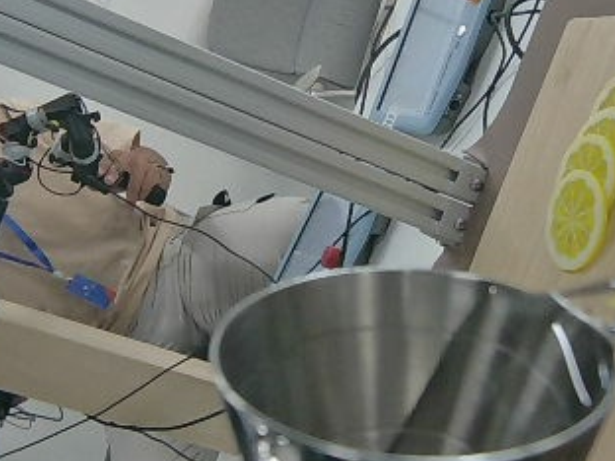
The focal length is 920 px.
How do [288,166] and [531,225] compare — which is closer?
[531,225]

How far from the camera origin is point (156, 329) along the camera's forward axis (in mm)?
1733

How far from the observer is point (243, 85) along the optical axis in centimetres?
63.8

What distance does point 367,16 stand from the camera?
2.445 metres

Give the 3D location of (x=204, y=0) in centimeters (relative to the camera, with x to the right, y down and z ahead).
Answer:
(-29.1, -64.5, 253.8)

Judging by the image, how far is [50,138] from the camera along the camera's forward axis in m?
1.338

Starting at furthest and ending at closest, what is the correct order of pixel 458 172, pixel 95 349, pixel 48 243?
pixel 48 243 → pixel 95 349 → pixel 458 172

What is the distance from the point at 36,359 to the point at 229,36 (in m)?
1.334

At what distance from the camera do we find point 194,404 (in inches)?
51.95

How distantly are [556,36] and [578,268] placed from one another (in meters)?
0.227

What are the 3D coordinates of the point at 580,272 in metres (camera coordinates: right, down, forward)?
(0.156, 0.024, 0.524)

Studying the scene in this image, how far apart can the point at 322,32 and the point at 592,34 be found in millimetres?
1868

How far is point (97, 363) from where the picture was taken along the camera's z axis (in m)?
1.288

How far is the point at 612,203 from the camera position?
1.677 ft

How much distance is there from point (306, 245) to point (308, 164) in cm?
62.3

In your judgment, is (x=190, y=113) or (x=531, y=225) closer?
(x=531, y=225)

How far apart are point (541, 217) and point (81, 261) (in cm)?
131.8

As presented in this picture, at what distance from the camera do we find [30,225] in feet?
5.735

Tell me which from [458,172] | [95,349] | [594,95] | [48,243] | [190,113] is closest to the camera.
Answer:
[594,95]

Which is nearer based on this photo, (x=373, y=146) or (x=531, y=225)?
(x=531, y=225)

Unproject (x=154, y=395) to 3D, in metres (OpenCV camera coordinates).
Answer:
(-0.213, 0.229, 1.307)

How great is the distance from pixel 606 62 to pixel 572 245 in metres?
0.126

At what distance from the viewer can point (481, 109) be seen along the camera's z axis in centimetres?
99.0
